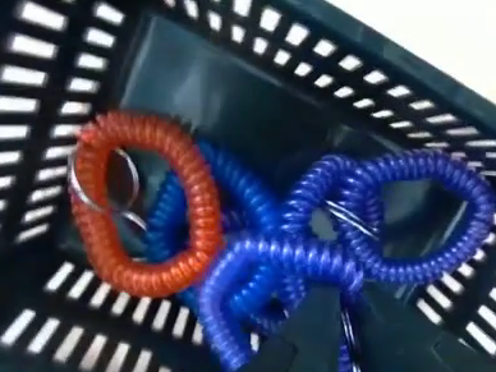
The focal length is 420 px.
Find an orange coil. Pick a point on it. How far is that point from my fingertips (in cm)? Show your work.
Where the fingertips would meet: at (342, 302), depth ≈ 11.0 cm
Orange coil: at (118, 129), depth ≈ 12.2 cm
Forward = object depth − fingertip depth = 12.2 − 11.0 = 1.2 cm
Right of the fingertips ≈ -6.5 cm
Down from the fingertips ≈ -4.9 cm
Straight-line distance = √(forward² + right² + down²) = √(1.2² + (-6.5)² + (-4.9)²) = 8.2 cm
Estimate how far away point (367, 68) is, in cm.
9.6
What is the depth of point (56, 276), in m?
0.133
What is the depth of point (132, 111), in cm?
13.2
